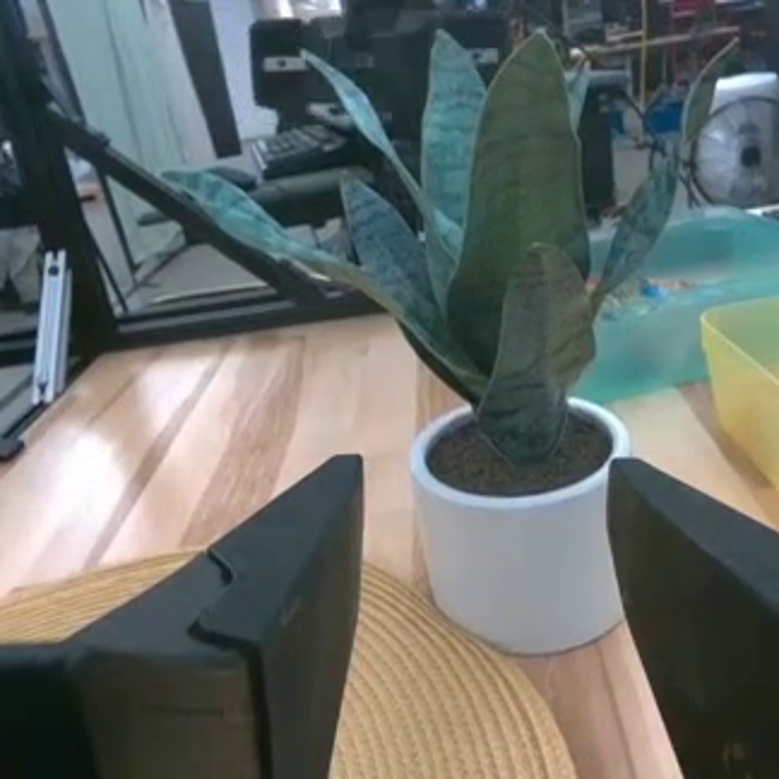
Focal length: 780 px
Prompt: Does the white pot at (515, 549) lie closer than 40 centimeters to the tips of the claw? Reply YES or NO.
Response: YES

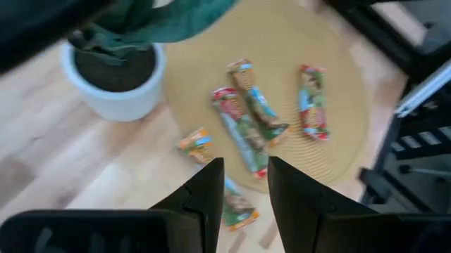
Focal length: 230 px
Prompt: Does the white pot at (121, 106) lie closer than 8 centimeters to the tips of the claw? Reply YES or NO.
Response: NO

